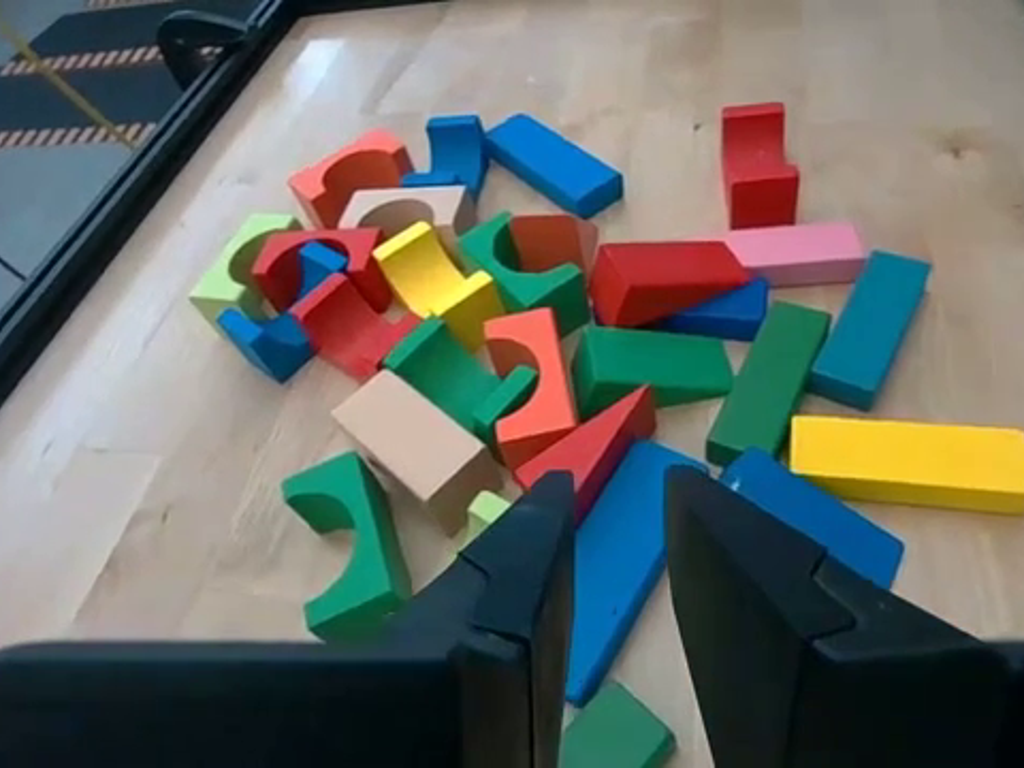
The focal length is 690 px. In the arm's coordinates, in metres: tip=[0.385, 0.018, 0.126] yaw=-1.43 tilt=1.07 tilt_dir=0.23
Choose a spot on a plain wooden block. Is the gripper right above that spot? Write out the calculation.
Plain wooden block: pixel (427, 451)
Spot straight below the gripper: (653, 722)
Offset right in the image ≈ -0.072 m
Offset up in the image ≈ 0.089 m
Image right, in the arm's axes = (cos(yaw), sin(yaw)) = (cos(-1.43), sin(-1.43)) = (0.140, -0.990)
Image up, in the arm's axes = (-sin(yaw), cos(yaw)) = (0.990, 0.140)
Move = offset right · image right + offset up · image up = -0.072 · (0.140, -0.990) + 0.089 · (0.990, 0.140) = (0.078, 0.084) m
Target = tip + move = (0.385, 0.018) + (0.078, 0.084) = (0.463, 0.102) m
Length of the move = √(0.078² + 0.084²) = 0.115 m
Lined up (within 0.02 m)? 0.115 ≥ 0.02, so no
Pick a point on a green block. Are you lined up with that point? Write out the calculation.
Green block: pixel (773, 374)
Spot straight below the gripper: (653, 722)
Offset right in the image ≈ 0.055 m
Offset up in the image ≈ 0.119 m
Image right, in the arm's axes = (cos(yaw), sin(yaw)) = (cos(-1.43), sin(-1.43)) = (0.140, -0.990)
Image up, in the arm's axes = (-sin(yaw), cos(yaw)) = (0.990, 0.140)
Move = offset right · image right + offset up · image up = 0.055 · (0.140, -0.990) + 0.119 · (0.990, 0.140) = (0.126, -0.038) m
Target = tip + move = (0.385, 0.018) + (0.126, -0.038) = (0.511, -0.020) m
Length of the move = √(0.126² + (-0.038)²) = 0.132 m
Lined up (within 0.02 m)? 0.132 ≥ 0.02, so no
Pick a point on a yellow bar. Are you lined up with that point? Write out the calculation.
Yellow bar: pixel (897, 461)
Spot straight below the gripper: (653, 722)
Offset right in the image ≈ 0.089 m
Offset up in the image ≈ 0.077 m
Image right, in the arm's axes = (cos(yaw), sin(yaw)) = (cos(-1.43), sin(-1.43)) = (0.140, -0.990)
Image up, in the arm's axes = (-sin(yaw), cos(yaw)) = (0.990, 0.140)
Move = offset right · image right + offset up · image up = 0.089 · (0.140, -0.990) + 0.077 · (0.990, 0.140) = (0.089, -0.077) m
Target = tip + move = (0.385, 0.018) + (0.089, -0.077) = (0.474, -0.059) m
Length of the move = √(0.089² + (-0.077)²) = 0.118 m
Lined up (within 0.02 m)? 0.118 ≥ 0.02, so no
